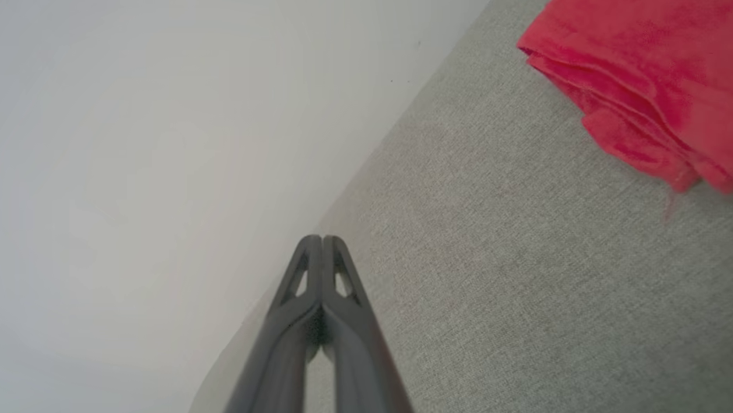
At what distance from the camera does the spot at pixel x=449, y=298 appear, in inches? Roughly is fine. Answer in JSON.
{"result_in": 9}
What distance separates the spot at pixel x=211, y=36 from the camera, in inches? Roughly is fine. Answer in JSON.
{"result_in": 20}
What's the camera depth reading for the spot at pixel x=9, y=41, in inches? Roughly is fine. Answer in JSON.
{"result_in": 18}
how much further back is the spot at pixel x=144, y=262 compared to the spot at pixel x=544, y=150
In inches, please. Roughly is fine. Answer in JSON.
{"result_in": 15}
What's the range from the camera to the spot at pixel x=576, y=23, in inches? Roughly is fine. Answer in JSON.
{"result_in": 7}
